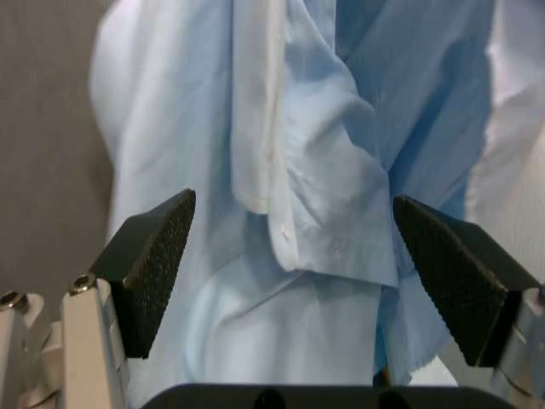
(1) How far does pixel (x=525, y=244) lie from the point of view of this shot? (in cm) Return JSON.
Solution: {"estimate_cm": 44.0}
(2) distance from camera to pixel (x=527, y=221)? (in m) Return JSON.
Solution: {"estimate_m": 0.452}
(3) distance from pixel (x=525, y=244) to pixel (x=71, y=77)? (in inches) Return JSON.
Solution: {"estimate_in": 25.3}
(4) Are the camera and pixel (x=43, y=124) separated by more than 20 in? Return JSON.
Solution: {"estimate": false}
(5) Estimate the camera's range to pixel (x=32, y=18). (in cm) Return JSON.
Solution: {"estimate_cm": 27.1}
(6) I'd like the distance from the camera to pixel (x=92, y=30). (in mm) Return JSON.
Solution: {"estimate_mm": 319}
